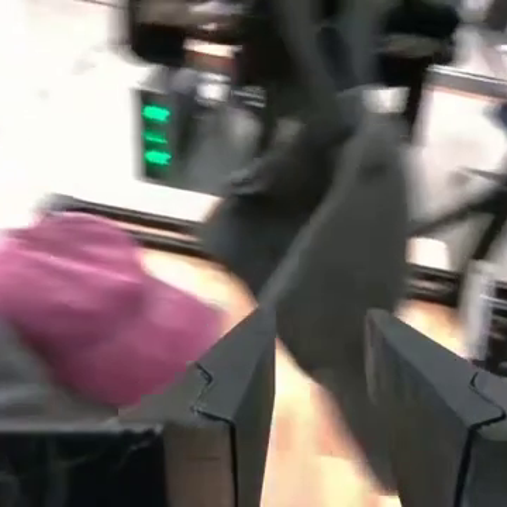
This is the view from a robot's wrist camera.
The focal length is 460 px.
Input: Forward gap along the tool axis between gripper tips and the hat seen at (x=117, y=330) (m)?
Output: 0.251 m
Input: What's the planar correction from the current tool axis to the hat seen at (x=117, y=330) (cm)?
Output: 15.0 cm left / 13.8 cm down
